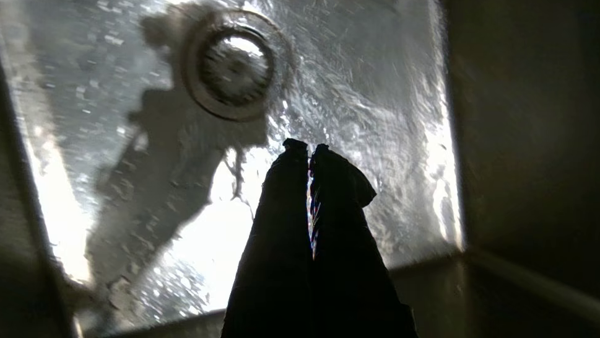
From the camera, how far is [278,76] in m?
0.443

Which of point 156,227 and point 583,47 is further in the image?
point 156,227

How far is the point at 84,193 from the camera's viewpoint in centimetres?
41.3

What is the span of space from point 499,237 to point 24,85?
524mm

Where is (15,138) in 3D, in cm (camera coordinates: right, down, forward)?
(-28.5, -3.1, 38.4)

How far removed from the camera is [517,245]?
441mm

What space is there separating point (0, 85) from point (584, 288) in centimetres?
57.5

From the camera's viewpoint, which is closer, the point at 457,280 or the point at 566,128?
the point at 566,128

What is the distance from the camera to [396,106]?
18.67 inches

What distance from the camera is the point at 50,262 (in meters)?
0.403

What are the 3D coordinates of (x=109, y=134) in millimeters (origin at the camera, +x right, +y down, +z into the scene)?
(-200, -36, 413)

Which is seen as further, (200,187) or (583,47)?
(200,187)

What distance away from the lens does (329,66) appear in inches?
17.88

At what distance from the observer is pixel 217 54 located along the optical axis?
427 mm

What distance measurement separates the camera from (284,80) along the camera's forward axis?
445mm

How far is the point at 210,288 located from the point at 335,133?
0.225 metres

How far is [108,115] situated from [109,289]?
190 millimetres

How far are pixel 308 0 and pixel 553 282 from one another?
14.70 inches

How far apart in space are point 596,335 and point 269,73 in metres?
0.377

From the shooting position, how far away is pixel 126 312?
43.1 centimetres

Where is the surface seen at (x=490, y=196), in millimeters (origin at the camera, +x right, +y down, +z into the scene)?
(207, 31, 461)
